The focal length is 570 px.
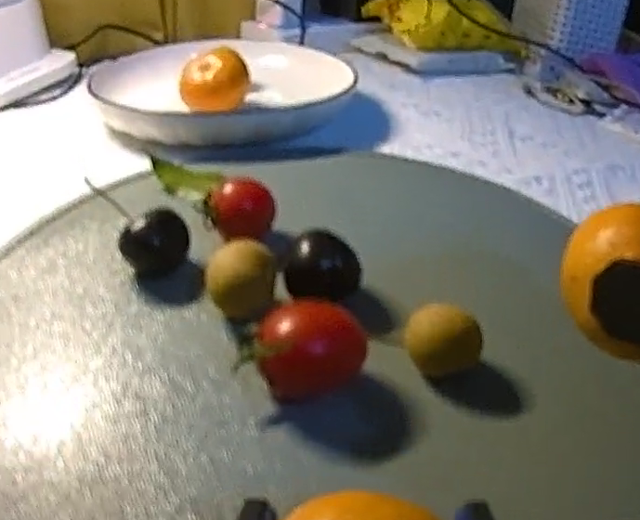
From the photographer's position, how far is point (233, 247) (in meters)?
0.19

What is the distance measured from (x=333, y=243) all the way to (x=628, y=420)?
0.12 m

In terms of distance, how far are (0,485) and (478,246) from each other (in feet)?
0.70

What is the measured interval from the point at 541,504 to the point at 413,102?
1.112 feet

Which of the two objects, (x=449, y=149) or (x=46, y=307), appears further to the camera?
(x=449, y=149)

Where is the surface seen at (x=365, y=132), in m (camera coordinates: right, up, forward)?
(0.028, 0.083, 0.363)

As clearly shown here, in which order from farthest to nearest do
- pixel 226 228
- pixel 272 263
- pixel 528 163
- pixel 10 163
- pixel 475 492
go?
1. pixel 528 163
2. pixel 10 163
3. pixel 226 228
4. pixel 272 263
5. pixel 475 492

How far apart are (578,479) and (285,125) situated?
24.1 cm

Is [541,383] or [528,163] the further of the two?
[528,163]

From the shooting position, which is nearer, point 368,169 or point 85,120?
point 368,169

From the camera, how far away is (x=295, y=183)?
0.950 feet

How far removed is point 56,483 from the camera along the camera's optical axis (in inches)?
5.47

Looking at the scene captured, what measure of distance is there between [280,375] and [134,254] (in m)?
0.08

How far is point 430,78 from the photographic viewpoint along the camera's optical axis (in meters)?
0.48

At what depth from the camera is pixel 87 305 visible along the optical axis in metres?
0.20

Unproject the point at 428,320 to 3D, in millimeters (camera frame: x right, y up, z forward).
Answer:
(34, -19, 176)

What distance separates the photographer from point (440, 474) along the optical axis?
0.496 feet

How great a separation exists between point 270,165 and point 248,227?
0.09 meters

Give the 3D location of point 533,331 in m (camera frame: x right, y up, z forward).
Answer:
(0.082, -0.026, 0.208)

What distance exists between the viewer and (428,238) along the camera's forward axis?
0.838 feet

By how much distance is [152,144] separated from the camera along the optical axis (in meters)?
0.33

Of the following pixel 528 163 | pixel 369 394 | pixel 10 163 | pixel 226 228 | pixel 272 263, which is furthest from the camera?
pixel 528 163

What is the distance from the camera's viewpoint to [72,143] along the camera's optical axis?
330 millimetres
